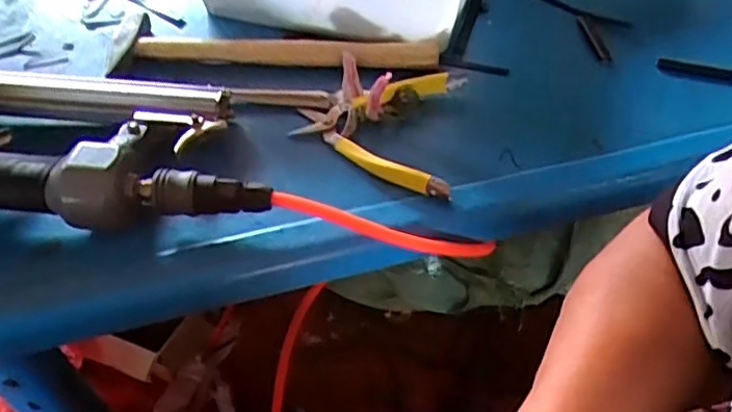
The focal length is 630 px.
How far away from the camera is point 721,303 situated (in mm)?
271

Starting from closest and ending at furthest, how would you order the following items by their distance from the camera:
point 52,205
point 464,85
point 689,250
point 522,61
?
1. point 689,250
2. point 52,205
3. point 464,85
4. point 522,61

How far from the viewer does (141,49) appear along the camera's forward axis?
544mm

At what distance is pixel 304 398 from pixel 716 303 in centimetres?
65.7

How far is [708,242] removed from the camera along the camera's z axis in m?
0.28

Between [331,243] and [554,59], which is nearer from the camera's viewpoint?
[331,243]

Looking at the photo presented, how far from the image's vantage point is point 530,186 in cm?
44.5

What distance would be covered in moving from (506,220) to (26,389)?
419 millimetres

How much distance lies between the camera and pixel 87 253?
40.2 centimetres

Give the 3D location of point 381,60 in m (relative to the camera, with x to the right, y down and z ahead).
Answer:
(0.013, -0.123, 0.533)

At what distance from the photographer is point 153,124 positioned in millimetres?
460

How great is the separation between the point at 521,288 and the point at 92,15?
65.9cm

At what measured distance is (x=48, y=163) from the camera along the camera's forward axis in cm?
39.7

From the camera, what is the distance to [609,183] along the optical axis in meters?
0.45

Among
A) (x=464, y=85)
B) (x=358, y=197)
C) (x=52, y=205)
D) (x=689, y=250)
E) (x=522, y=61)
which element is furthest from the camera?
(x=522, y=61)

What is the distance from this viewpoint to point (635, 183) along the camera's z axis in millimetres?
451

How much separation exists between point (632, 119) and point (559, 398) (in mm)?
392

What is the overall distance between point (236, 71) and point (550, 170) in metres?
0.28

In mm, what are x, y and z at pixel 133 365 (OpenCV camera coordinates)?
(-307, 211, 834)

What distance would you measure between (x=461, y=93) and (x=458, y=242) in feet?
0.49

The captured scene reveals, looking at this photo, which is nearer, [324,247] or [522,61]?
[324,247]

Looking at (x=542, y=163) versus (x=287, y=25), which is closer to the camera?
(x=542, y=163)

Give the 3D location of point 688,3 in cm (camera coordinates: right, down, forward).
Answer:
(30.1, -18.8, 58.7)
